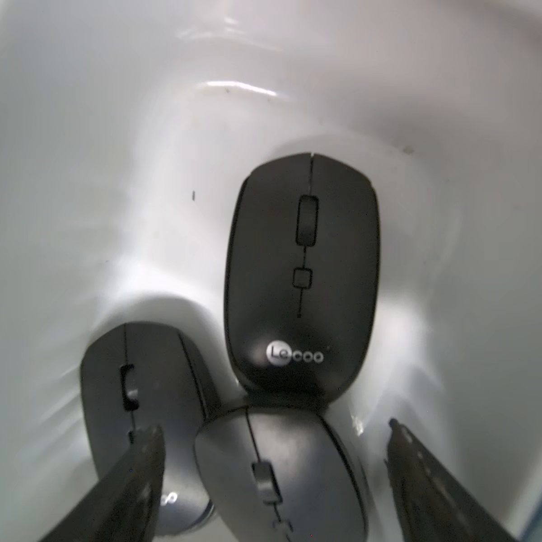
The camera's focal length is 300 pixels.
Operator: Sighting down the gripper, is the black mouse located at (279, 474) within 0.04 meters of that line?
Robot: yes
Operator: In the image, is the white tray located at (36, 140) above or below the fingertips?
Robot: The white tray located at (36, 140) appears above the fingertips in the image.
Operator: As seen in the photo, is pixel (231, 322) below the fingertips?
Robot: No.
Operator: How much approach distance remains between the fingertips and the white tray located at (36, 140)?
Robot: The white tray located at (36, 140) is 0.032 meters ahead.
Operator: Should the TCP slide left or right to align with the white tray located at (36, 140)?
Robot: I'm going with left.
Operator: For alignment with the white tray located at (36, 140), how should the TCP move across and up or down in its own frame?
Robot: The alignment correction needed for the white tray located at (36, 140) in the gripper frame is 0.071 meters left and 0.079 meters up.
